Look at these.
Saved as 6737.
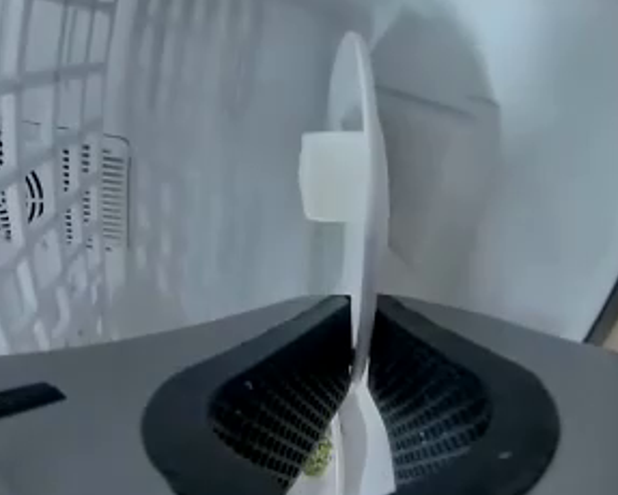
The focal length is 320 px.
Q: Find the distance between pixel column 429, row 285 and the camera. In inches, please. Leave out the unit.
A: 4.7
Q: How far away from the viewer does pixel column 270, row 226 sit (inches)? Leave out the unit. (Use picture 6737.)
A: 10.6
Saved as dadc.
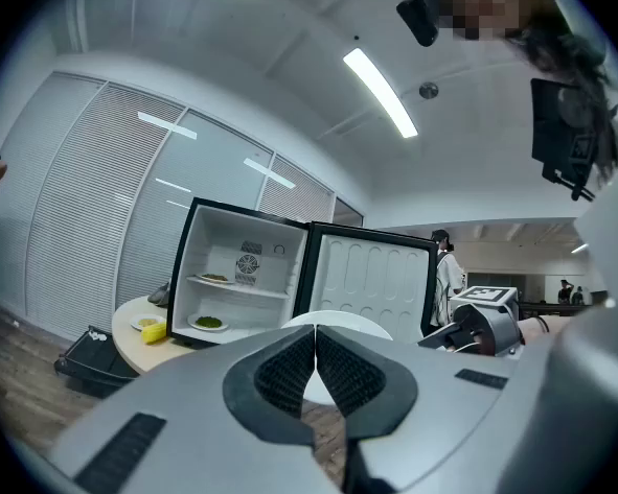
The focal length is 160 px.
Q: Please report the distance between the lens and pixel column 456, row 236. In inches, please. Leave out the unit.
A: 76.2
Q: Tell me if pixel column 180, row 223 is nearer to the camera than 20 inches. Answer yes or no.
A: No
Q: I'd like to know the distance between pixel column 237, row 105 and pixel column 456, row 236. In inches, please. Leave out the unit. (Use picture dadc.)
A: 139.2
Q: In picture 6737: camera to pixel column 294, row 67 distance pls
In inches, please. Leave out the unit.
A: 7.9
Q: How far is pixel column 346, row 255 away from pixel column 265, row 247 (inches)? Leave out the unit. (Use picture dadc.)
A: 14.8
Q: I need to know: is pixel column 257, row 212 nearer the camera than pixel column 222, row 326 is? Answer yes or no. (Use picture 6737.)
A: No
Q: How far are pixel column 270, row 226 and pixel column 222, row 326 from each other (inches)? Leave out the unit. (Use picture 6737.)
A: 7.2
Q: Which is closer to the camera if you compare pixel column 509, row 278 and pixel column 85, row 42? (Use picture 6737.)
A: pixel column 509, row 278
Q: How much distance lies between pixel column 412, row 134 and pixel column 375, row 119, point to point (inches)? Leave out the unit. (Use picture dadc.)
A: 29.3
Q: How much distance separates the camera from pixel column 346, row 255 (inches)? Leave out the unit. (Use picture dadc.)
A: 18.1
